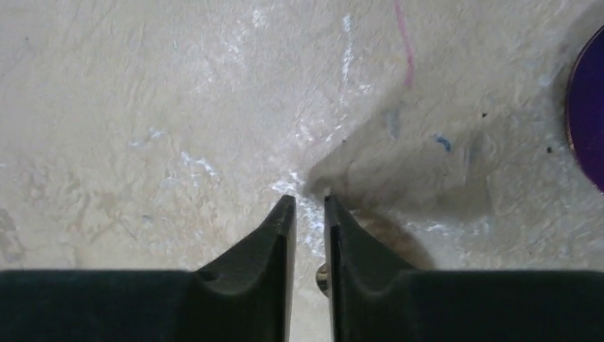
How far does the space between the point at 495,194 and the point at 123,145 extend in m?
0.165

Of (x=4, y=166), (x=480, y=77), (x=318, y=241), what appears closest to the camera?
(x=480, y=77)

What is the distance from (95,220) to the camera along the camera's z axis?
0.234 metres

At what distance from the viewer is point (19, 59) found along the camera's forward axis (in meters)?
0.195

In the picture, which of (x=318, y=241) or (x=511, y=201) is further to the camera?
(x=318, y=241)

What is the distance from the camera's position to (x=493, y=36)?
0.101 m

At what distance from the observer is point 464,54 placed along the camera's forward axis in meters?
0.107

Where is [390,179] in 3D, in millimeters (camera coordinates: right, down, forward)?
(31, 3, 136)

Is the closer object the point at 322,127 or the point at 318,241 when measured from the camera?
the point at 322,127

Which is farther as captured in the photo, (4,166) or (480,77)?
(4,166)

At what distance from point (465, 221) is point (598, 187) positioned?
0.041 m

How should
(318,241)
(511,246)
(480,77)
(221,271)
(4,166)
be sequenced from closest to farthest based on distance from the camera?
1. (221,271)
2. (480,77)
3. (511,246)
4. (318,241)
5. (4,166)

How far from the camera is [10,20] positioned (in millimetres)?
185

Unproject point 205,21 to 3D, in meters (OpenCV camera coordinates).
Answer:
(-0.034, -0.053, 0.138)

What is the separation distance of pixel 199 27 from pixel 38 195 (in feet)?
0.602

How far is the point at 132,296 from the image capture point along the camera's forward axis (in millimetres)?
33

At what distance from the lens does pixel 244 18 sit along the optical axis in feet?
0.430

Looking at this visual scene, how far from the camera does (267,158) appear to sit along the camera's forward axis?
0.155 metres

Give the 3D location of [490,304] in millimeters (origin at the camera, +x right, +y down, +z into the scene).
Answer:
(16, 11, 32)

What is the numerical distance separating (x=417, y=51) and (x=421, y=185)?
0.148 feet

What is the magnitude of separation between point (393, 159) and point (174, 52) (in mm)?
93

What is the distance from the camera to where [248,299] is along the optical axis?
0.047 meters

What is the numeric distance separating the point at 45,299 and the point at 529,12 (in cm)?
11.3
